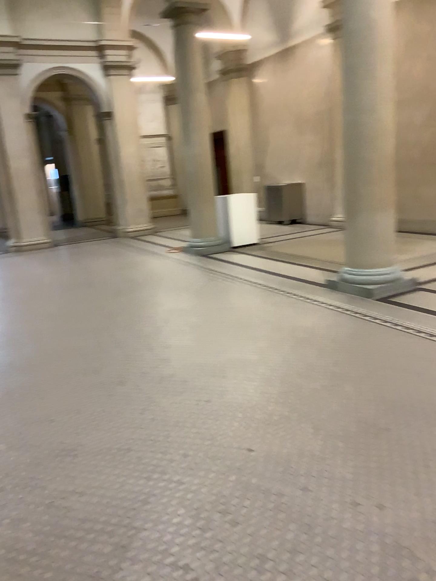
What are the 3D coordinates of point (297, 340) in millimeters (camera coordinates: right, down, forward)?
(691, 484, 4148)

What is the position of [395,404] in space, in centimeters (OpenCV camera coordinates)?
(109, 74, 297)

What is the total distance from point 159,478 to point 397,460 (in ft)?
3.92

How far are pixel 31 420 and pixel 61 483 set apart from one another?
32.2 inches

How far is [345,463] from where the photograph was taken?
2426 millimetres

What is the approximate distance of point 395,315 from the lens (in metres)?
4.58

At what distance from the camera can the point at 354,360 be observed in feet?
11.9

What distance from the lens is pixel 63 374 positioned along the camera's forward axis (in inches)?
151

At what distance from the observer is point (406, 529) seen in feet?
6.48

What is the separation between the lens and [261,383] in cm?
339

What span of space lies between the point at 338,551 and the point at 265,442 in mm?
833

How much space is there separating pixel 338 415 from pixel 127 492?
1.30 m

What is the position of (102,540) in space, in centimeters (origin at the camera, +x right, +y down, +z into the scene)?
(-48, 108, 204)

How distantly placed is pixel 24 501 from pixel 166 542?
0.79 meters

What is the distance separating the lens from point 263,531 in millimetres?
2014

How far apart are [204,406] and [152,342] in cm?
139

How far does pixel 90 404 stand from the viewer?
328cm

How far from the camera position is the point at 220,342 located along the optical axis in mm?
4266
